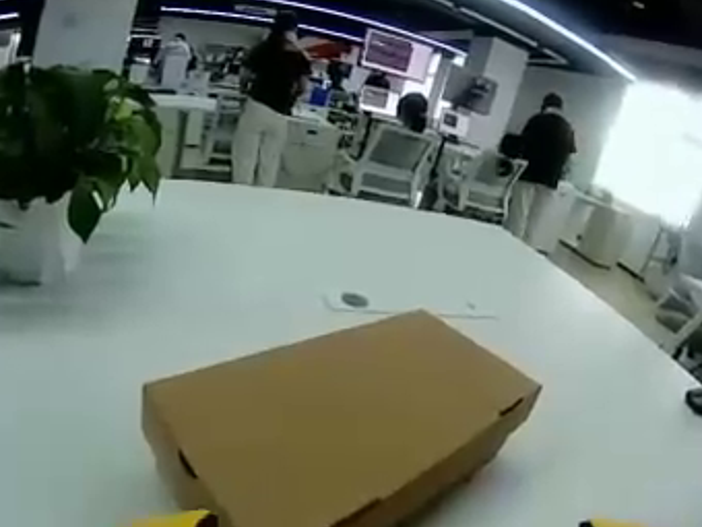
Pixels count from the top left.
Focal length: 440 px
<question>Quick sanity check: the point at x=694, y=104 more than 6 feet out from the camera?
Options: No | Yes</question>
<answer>Yes</answer>
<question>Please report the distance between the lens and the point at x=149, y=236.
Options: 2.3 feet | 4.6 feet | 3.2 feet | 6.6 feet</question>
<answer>2.3 feet</answer>
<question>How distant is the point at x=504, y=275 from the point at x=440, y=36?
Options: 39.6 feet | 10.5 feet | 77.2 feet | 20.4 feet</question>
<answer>20.4 feet</answer>
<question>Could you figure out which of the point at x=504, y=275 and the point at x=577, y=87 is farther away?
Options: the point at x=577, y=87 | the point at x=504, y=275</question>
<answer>the point at x=577, y=87</answer>
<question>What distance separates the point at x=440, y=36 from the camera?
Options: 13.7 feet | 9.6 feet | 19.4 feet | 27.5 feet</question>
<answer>19.4 feet</answer>
